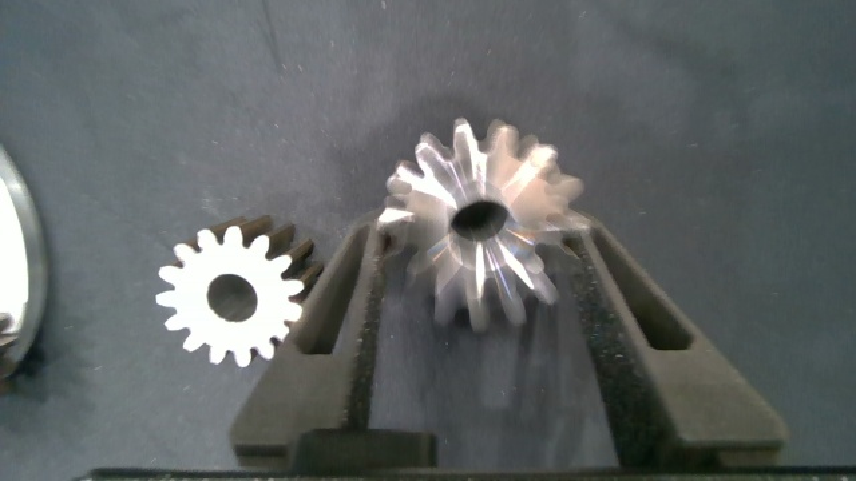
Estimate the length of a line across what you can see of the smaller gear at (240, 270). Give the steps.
True size ≈ 4.3 cm
Endpoints: (204, 344), (268, 217)
Size in pixels = √((268 − 204)² + (344 − 217)²) = 142 px
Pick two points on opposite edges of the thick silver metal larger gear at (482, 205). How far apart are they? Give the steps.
True size ≈ 5.1 cm
Endpoints: (446, 321), (507, 126)
Size in pixels = √((507 − 446)² + (321 − 126)²) = 204 px
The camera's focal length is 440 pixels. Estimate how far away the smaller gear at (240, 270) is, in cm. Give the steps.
Distance from the camera = focal length × true size / size in pixels = 440 × 4.3 / 142 = 13.3 cm
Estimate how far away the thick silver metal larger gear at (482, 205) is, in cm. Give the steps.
Distance from the camera = focal length × true size / size in pixels = 440 × 5.1 / 204 = 11.0 cm
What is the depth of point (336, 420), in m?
0.066
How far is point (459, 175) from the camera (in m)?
0.103
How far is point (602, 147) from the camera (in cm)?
14.1
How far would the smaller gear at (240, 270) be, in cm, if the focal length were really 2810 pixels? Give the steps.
Distance from the camera = focal length × true size / size in pixels = 2810 × 4.3 / 142 = 85.1 cm
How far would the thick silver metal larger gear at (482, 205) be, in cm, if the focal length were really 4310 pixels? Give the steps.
Distance from the camera = focal length × true size / size in pixels = 4310 × 5.1 / 204 = 107.8 cm
